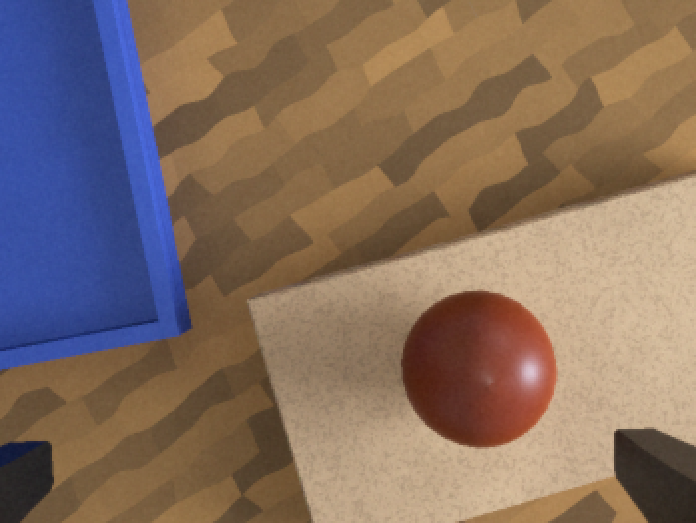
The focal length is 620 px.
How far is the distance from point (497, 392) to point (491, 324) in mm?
16

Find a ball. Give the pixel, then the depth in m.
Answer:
(479, 370), 0.142 m

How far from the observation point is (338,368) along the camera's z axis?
182mm

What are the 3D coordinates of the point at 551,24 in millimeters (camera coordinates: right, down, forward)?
(65, -76, 195)

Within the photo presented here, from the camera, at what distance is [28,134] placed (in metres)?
0.200

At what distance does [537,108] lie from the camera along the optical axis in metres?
0.197

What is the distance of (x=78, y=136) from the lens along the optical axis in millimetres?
199

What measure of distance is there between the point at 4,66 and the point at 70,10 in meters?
0.027

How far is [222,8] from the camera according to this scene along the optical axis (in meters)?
0.199

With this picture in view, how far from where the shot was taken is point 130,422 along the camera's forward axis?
0.680ft

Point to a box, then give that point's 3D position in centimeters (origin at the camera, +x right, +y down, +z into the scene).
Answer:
(617,316), at (7.9, 1.6, 17.9)

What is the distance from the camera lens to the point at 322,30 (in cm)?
19.8

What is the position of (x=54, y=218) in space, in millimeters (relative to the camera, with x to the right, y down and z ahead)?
(-92, -14, 201)

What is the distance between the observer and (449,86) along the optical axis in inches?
7.78
